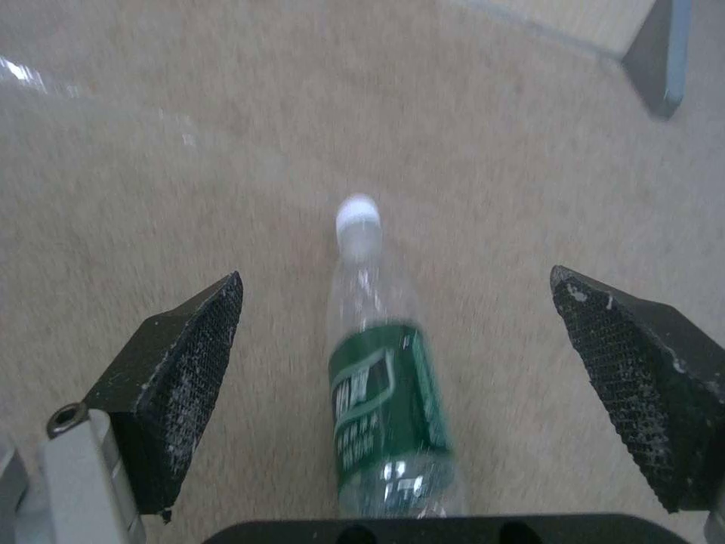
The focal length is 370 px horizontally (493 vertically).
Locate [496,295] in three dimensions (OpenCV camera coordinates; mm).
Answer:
(113, 14, 312)

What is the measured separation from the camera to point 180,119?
1.100 ft

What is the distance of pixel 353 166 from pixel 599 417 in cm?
25.8

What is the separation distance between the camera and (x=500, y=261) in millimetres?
336

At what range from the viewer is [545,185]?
0.417 meters

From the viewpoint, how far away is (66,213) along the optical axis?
0.257 metres

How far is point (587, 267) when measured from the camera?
14.35 inches

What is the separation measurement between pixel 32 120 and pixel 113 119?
0.055m

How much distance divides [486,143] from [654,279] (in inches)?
8.10

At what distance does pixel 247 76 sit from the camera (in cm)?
39.5

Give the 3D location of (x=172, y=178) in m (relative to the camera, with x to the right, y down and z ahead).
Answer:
(-0.154, -0.058, 0.295)

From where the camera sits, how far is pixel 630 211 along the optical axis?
429 millimetres

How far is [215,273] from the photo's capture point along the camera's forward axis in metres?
0.260

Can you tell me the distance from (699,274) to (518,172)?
0.701 ft

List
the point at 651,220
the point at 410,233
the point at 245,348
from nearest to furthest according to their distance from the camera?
the point at 245,348 < the point at 410,233 < the point at 651,220

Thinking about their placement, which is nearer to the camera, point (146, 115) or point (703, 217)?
point (146, 115)

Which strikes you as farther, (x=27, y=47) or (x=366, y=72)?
(x=366, y=72)
